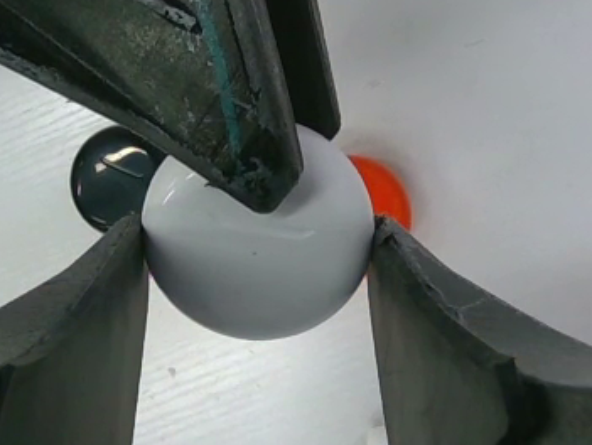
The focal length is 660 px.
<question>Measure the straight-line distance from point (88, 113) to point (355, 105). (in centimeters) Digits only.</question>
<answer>11.9</answer>
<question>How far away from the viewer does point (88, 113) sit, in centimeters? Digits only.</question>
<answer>29.0</answer>
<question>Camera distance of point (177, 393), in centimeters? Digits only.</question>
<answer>29.8</answer>
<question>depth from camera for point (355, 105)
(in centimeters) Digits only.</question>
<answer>27.6</answer>
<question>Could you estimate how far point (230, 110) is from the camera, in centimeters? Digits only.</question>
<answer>11.1</answer>
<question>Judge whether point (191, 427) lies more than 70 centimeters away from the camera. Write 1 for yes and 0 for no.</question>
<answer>0</answer>
